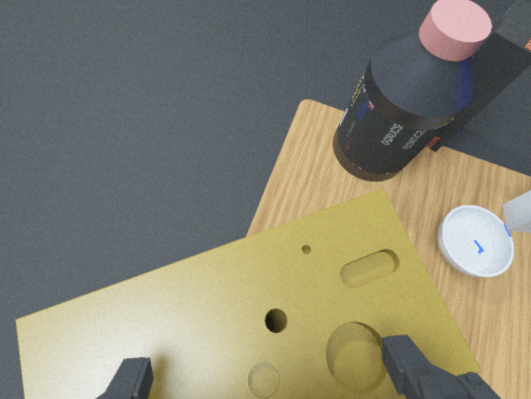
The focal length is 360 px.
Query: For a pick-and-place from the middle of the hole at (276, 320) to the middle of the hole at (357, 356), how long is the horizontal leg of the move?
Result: 4.2 centimetres
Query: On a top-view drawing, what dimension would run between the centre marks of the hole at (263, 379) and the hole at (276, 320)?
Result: 2.6 centimetres
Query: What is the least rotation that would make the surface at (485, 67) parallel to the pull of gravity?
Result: 0°
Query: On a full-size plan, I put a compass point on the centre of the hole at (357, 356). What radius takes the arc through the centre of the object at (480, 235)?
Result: 12.8 centimetres
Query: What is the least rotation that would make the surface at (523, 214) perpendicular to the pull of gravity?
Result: 90°
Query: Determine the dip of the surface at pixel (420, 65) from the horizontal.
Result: 56°
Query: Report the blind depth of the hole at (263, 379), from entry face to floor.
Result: 0.3 centimetres
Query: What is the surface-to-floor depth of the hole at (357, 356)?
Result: 0.9 centimetres
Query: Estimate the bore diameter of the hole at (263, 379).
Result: 1.5 centimetres
